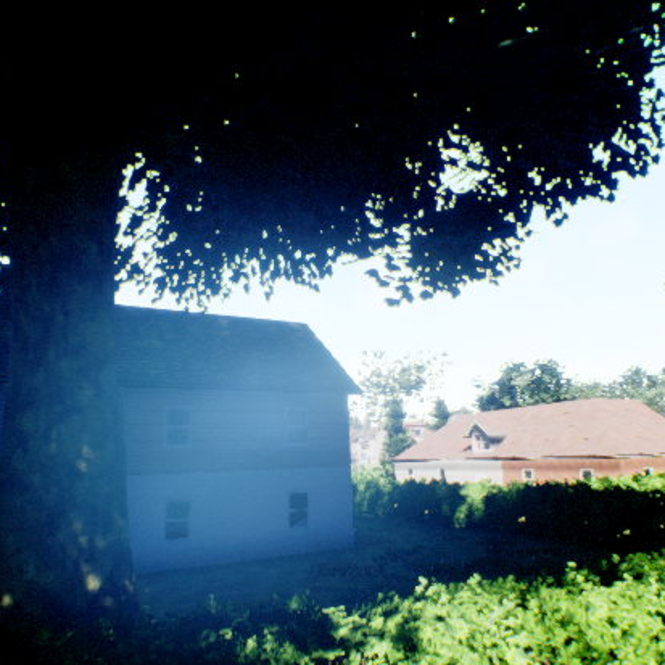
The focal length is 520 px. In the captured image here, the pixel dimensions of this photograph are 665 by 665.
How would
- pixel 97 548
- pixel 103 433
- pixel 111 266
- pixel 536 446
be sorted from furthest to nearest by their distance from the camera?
pixel 536 446, pixel 111 266, pixel 103 433, pixel 97 548

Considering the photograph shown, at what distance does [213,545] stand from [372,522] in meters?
13.2

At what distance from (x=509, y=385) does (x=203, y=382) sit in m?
49.3

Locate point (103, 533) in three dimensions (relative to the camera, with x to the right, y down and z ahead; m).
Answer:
(-3.24, 2.86, 6.96)

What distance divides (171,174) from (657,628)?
14.2 meters

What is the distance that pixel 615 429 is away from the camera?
3648cm

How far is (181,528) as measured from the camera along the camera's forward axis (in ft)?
91.0

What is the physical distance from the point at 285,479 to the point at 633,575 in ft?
51.6

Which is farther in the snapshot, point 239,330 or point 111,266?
point 239,330

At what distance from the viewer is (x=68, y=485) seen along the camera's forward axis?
6.99 metres

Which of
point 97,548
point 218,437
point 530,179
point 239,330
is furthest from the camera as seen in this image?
point 239,330

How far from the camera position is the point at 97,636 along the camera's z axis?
5222mm

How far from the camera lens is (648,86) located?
1131 centimetres

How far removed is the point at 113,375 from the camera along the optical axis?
7.93 metres

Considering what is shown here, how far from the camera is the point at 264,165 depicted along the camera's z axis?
40.6 feet

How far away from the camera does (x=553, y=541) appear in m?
21.6

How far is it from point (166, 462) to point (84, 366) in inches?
493

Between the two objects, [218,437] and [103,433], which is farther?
[218,437]

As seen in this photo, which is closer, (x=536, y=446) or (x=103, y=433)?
(x=103, y=433)

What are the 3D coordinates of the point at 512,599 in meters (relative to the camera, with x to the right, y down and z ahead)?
(2.30, 3.42, 6.31)

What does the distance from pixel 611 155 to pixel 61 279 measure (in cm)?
1213

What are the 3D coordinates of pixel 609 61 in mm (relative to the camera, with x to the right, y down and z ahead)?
(5805, -5599, 11644)

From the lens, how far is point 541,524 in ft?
75.5
